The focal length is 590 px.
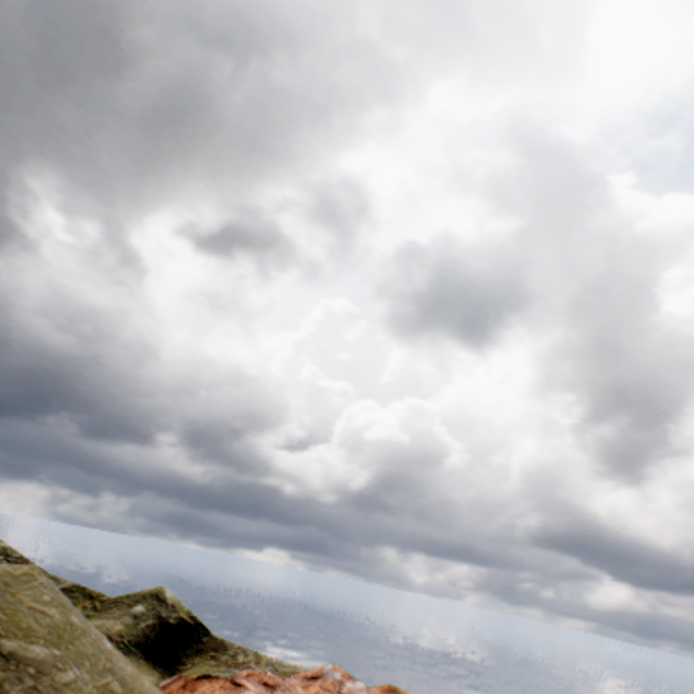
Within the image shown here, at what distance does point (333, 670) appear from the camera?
35491 mm

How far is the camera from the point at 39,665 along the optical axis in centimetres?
1976

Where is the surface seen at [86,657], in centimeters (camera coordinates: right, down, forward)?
(-1039, 1249, 2206)

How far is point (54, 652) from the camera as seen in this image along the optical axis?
21.1 metres

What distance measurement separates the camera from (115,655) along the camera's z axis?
25.0 meters

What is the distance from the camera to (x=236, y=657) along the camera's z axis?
39677 millimetres

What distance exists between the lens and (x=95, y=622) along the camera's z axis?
123ft

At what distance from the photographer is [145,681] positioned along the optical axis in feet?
85.4

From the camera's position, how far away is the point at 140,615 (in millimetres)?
40486

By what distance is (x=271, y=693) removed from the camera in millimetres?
28712
